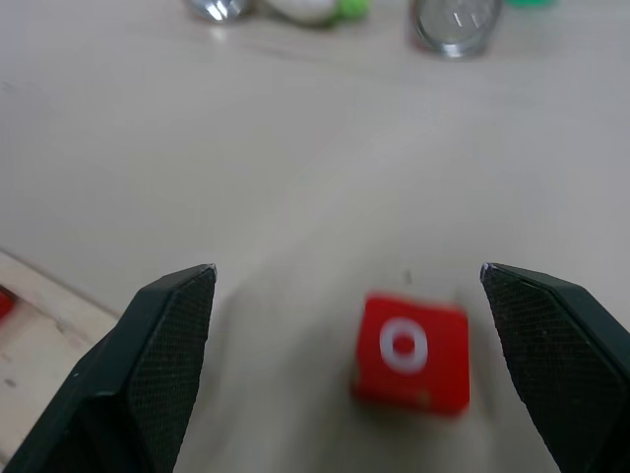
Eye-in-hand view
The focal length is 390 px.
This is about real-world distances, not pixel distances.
### how far between point (x=535, y=287) and point (x=307, y=373)
A rough figure will do.
6 cm

### From the camera, how far is point (x=307, y=373)? A rough figure will do.
11 cm

### Point (x=230, y=287) or point (x=535, y=287), farther from camera?
point (x=230, y=287)

